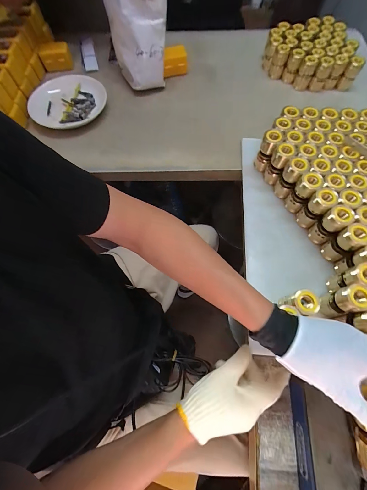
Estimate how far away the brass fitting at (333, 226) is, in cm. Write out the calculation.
Edges: (309, 239), (351, 209)
Physical size: about 10.1 cm
Size in the image = sqrt((351 - 309)^2 + (239 - 209)^2) = 52 px
Focal length: about 240 px
Depth = focal length * physical size / size in the image = 240 * 10.1 / 52 = 46.6 cm
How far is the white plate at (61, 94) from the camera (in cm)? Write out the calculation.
Edges: (27, 100), (107, 100)
Physical size: about 21.8 cm
Size in the image = 107 - 27 = 80 px
Depth = focal length * physical size / size in the image = 240 * 21.8 / 80 = 65.4 cm
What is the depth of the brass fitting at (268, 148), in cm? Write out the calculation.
Edges: (278, 130), (255, 167)
Physical size: about 10.0 cm
Size in the image = sqrt((278 - 255)^2 + (167 - 130)^2) = 44 px
Depth = focal length * physical size / size in the image = 240 * 10.0 / 44 = 54.5 cm
